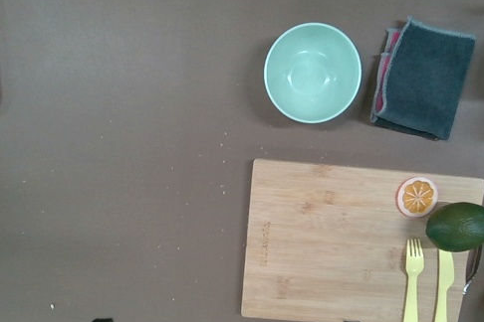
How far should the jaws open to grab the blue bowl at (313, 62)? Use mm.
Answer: About 119 mm across.
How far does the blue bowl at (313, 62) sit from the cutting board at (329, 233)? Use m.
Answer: Looks like 0.237 m.
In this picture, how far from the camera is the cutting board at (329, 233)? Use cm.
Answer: Roughly 55.2 cm from the viewpoint.
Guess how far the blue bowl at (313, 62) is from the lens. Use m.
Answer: Roughly 0.507 m.
